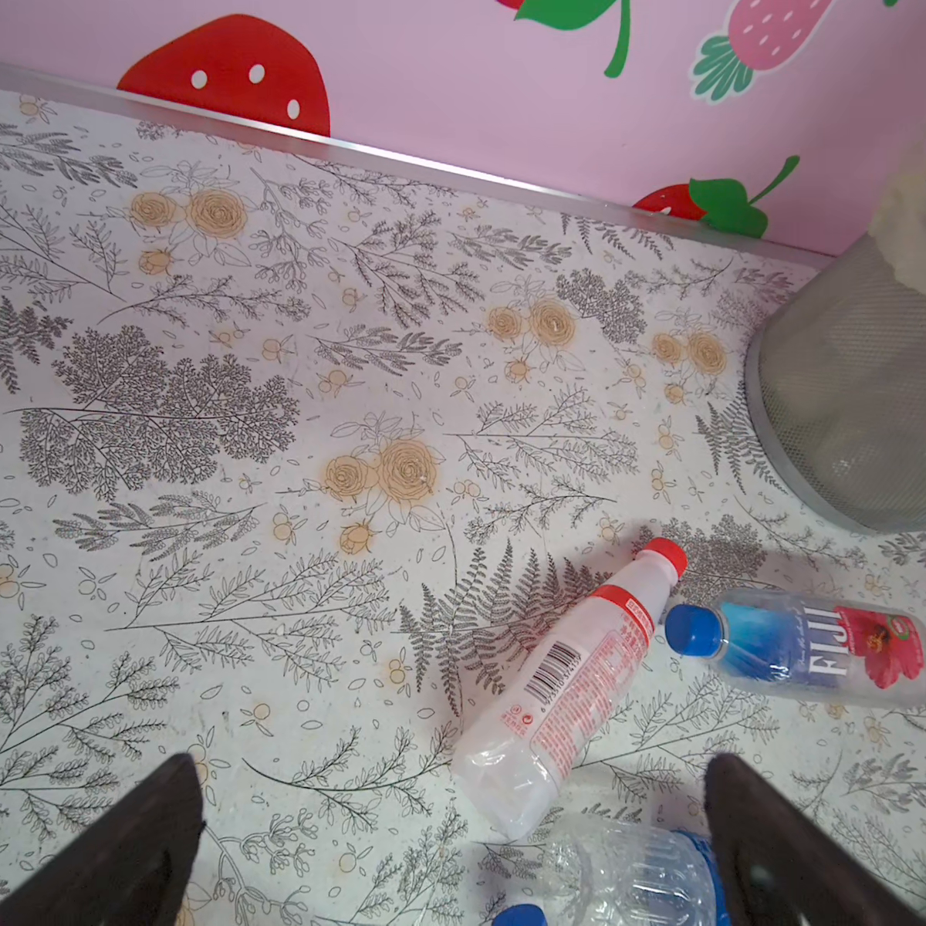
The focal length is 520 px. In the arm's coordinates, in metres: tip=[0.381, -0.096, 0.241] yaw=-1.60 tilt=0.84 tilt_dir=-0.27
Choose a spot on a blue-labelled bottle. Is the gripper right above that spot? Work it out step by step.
Blue-labelled bottle: at (800, 647)
Going straight down, the gripper lands at: (362, 708)
Error right in the picture ≈ 0.256 m
Error up in the picture ≈ 0.030 m
Picture right, in the arm's axes = (cos(yaw), sin(yaw)) = (cos(-1.60), sin(-1.60)) = (-0.029, -1.000)
Picture up, in the arm's axes = (-sin(yaw), cos(yaw)) = (1.000, -0.029)
Move = error right × picture right + error up × picture up = 0.256 × (-0.029, -1.000) + 0.030 × (1.000, -0.029) = (0.023, -0.257) m
New position = tip + move = (0.381, -0.096) + (0.023, -0.257) = (0.404, -0.353) m
Length of the move = √(0.023² + (-0.257)²) = 0.258 m
Lined up (within 0.02 m)? 0.258 ≥ 0.02, so no
